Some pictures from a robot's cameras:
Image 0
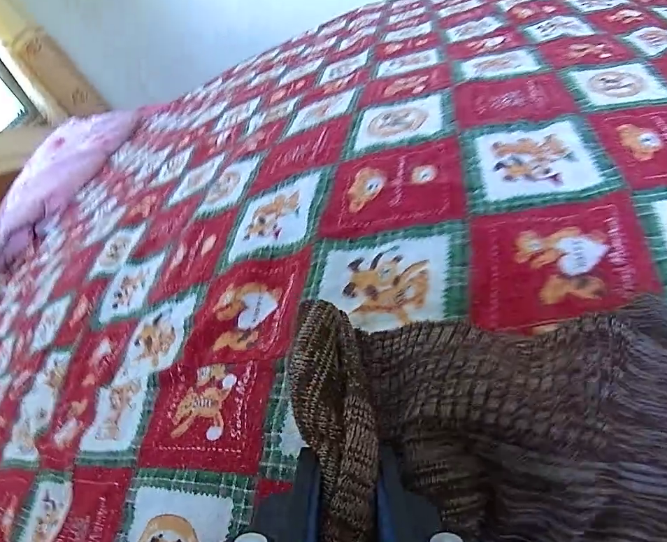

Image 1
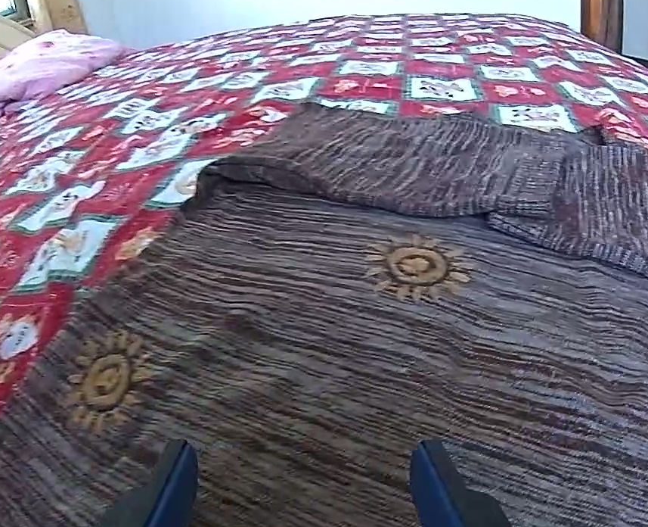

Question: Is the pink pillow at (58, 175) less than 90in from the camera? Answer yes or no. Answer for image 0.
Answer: yes

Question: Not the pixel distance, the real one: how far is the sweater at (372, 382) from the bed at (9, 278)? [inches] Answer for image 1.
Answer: approx 11.1in

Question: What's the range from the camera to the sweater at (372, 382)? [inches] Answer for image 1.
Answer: Depth: 7.1in.

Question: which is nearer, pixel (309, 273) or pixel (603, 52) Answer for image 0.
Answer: The closer one is pixel (309, 273).

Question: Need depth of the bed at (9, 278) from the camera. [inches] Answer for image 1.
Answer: 11.5in from the camera.

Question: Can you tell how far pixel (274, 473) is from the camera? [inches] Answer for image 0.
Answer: Its depth is about 6.8in.

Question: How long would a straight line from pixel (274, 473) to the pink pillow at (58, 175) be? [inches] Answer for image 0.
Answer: Around 48.4in.

